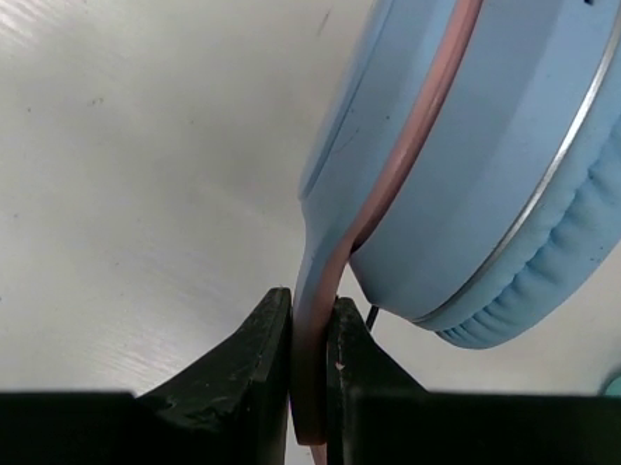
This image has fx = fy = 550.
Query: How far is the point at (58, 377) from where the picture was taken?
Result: 12.3 in
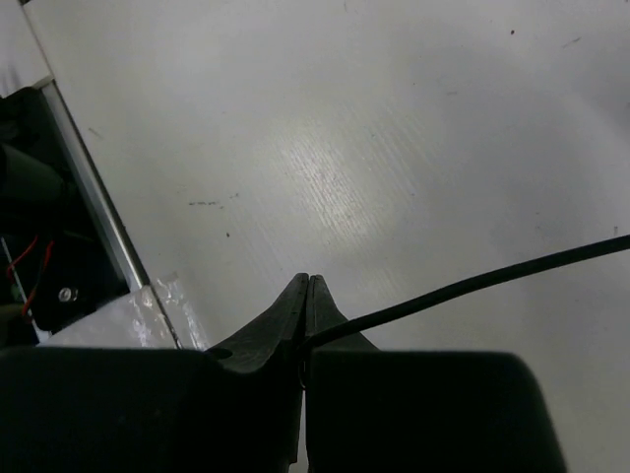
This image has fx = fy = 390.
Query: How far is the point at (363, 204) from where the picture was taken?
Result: 11.3 in
